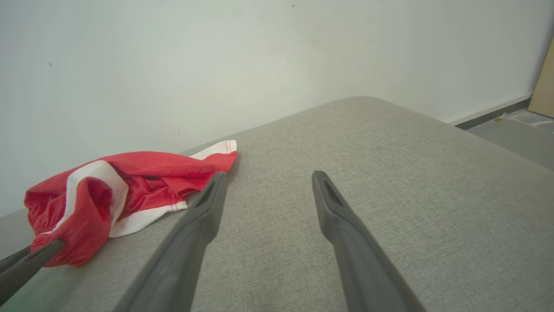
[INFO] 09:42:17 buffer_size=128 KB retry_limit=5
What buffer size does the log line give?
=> 128 KB
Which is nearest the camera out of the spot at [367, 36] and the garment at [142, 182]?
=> The garment at [142, 182].
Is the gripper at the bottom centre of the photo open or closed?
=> The gripper is open.
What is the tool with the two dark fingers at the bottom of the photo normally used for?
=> Grasping and holding objects
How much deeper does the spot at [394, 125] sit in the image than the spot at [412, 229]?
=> 14.8 cm.
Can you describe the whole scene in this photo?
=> A crumpled red and white piece of fabric lies on the left side of a grey surface with a rounded corner. A plain white wall stands behind it, and a bit of floor shows at the right. Two dark gripper fingers reach in from the bottom of the view.
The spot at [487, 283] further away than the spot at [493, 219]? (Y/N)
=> N.
